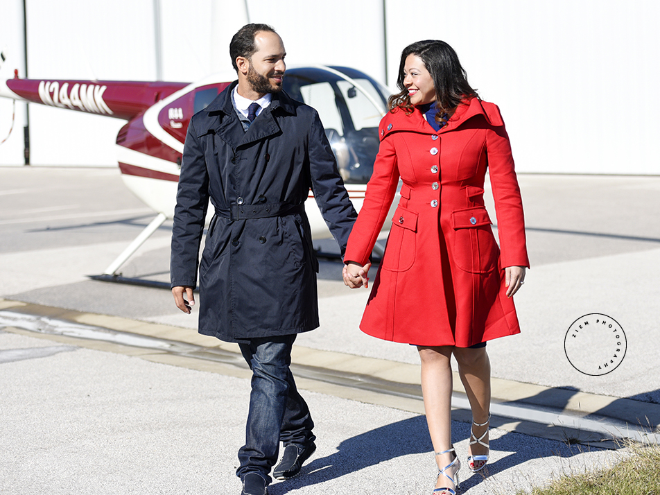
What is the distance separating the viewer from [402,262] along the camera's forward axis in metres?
6.49

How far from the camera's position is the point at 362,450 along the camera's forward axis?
7.65 m

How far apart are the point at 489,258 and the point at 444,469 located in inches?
32.2

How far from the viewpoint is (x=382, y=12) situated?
43036 mm

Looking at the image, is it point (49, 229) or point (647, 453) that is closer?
point (647, 453)

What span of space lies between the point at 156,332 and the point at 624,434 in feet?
18.7

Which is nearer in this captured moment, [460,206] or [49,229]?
[460,206]

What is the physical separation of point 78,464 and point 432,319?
1.90 meters

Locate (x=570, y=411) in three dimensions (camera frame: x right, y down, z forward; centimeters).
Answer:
(122, 83, 853)

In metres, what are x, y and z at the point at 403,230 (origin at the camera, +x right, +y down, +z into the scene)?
(0.28, -0.07, 6.54)

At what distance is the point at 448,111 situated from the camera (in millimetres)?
6416

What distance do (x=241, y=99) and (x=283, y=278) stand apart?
2.56 ft

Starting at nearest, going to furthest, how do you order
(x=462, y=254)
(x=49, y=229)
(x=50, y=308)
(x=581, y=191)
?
1. (x=462, y=254)
2. (x=50, y=308)
3. (x=49, y=229)
4. (x=581, y=191)

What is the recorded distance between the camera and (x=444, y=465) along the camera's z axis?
6.38 metres

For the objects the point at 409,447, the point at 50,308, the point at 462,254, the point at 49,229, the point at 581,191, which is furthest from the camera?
the point at 581,191

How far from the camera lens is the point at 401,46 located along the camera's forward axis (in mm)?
43320

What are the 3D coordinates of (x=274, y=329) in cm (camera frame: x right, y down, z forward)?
(-21, 32, 648)

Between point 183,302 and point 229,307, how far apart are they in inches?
11.5

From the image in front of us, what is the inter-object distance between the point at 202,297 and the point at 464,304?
115cm

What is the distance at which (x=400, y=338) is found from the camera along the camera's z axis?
647 centimetres

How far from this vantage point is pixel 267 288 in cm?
652

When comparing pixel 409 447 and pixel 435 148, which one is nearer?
pixel 435 148

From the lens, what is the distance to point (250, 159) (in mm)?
6589
